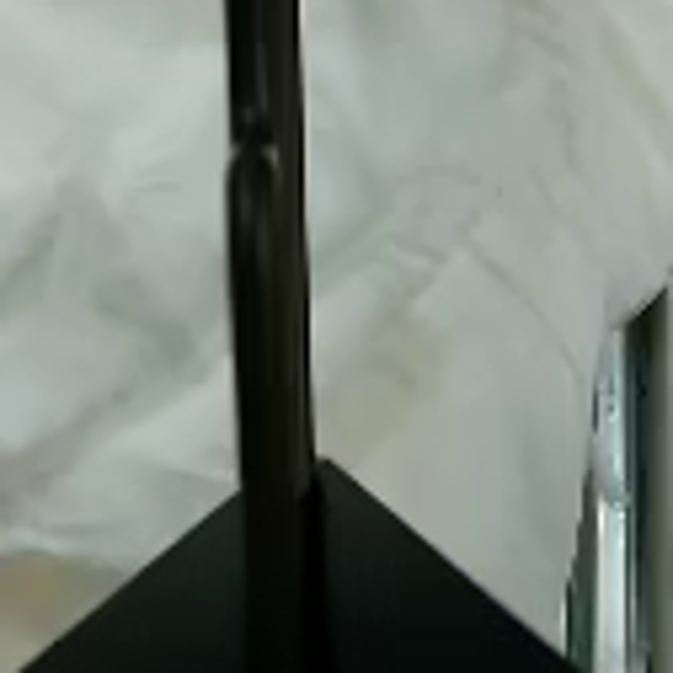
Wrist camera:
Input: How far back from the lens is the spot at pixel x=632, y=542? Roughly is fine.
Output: 36 centimeters
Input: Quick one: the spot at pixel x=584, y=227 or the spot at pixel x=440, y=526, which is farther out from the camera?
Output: the spot at pixel x=584, y=227
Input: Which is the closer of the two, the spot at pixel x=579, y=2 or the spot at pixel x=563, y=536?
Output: the spot at pixel x=563, y=536
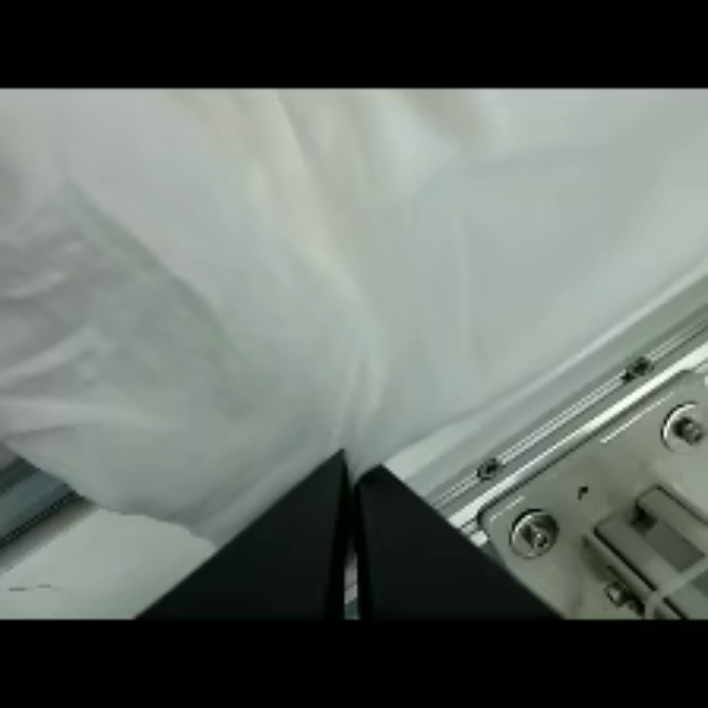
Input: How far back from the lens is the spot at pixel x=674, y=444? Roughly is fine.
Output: 28 centimeters
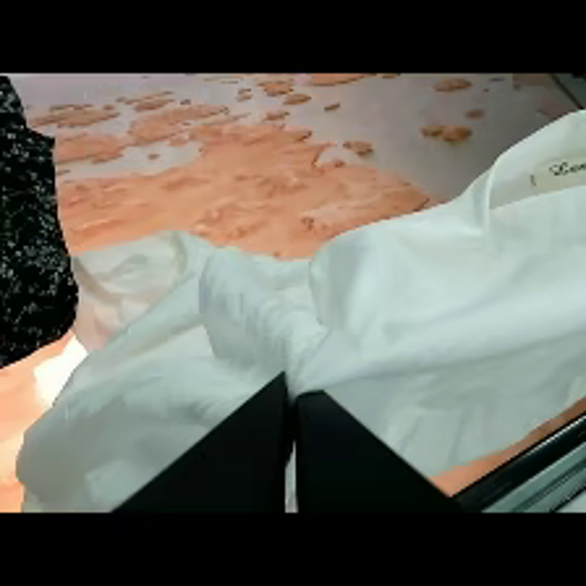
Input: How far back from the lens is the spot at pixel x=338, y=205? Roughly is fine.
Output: 76 centimeters
